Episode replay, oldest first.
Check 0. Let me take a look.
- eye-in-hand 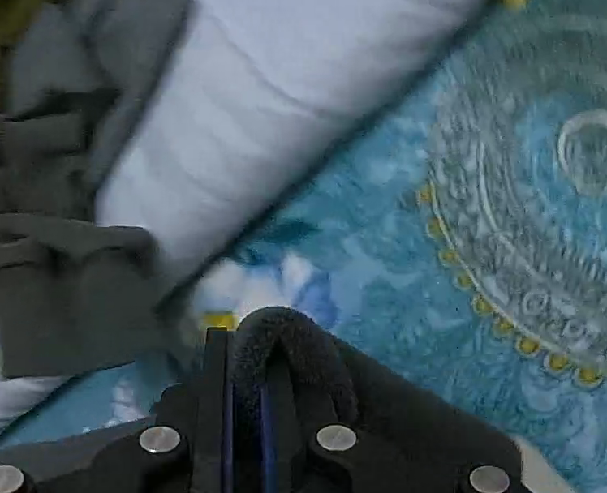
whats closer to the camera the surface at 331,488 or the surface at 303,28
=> The surface at 331,488.
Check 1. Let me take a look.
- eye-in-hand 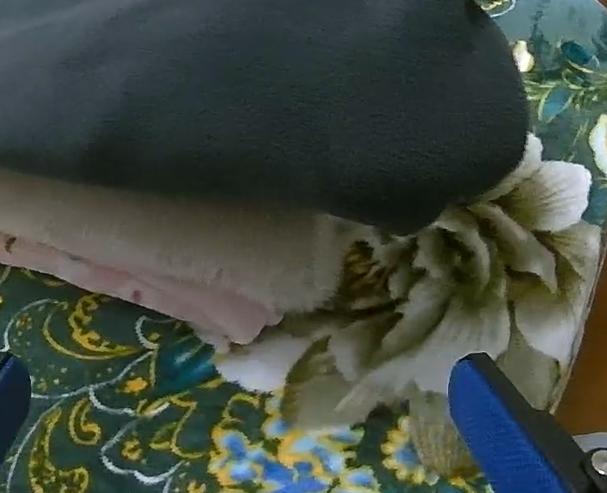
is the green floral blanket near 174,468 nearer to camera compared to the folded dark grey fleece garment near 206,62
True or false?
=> False.
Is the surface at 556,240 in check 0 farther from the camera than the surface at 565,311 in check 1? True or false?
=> False.
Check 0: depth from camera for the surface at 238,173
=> Around 233 millimeters.
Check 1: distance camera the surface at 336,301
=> Around 285 millimeters.
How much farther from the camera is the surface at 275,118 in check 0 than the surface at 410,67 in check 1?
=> 102 millimeters.
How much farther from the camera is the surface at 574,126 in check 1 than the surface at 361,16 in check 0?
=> 130 millimeters.
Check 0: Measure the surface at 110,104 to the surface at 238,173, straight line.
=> Around 88 millimeters.
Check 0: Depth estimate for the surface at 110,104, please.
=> Around 251 millimeters.
